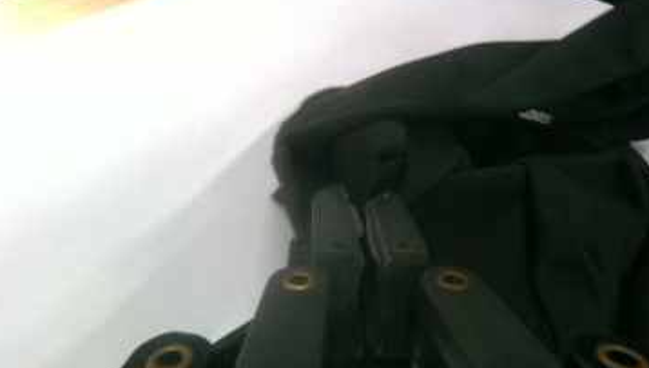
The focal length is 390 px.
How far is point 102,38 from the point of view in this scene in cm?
26.3

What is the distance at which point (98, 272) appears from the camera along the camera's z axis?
0.16 metres

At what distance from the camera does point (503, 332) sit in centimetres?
5.9

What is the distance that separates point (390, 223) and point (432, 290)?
2.2 cm

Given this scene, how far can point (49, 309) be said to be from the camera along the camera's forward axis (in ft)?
0.50

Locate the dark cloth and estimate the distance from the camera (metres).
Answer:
[521, 202], 0.178 metres

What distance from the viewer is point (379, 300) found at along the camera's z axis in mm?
80

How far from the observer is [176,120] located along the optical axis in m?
0.23

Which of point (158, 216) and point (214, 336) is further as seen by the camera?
point (158, 216)

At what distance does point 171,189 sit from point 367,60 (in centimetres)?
16.9

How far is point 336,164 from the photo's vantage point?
0.507 ft

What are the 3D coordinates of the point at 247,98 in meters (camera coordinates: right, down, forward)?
(-0.048, -0.053, 0.245)

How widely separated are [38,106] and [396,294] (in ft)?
0.77

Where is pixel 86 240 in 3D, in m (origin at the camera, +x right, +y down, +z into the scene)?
(-0.107, 0.025, 0.172)

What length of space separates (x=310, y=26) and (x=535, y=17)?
213 millimetres

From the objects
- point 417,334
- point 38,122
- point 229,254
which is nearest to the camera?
point 417,334

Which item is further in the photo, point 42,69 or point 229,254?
point 42,69

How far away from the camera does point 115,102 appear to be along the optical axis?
0.23m
